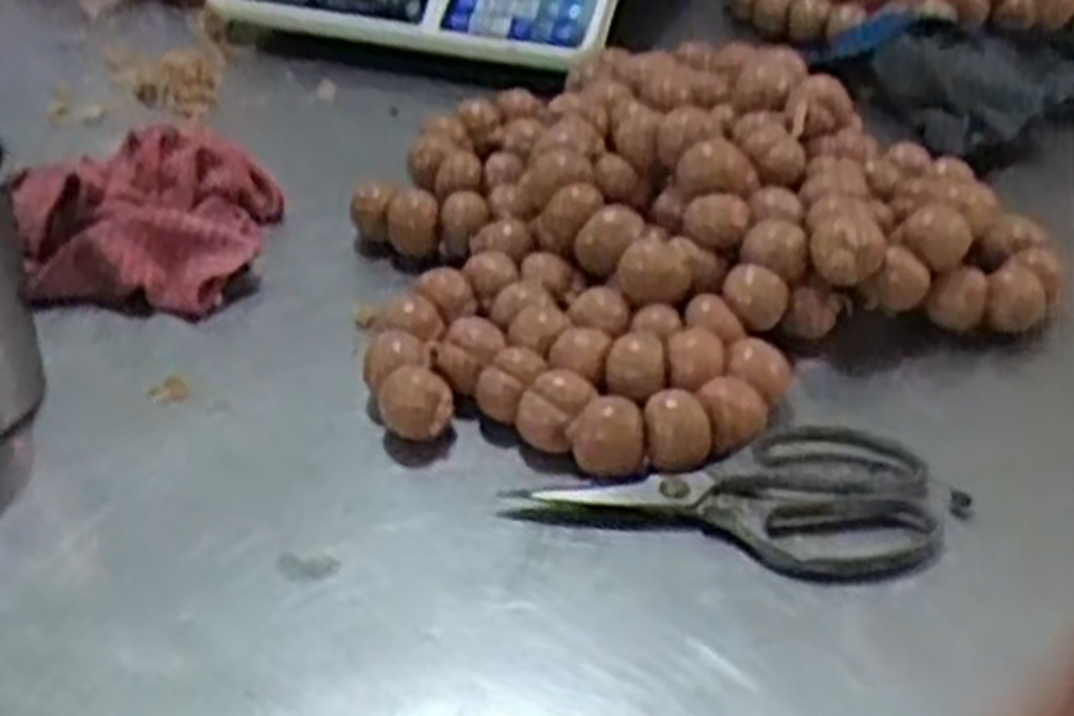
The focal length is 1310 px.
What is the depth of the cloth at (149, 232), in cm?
81.1
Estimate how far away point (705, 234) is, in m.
0.727
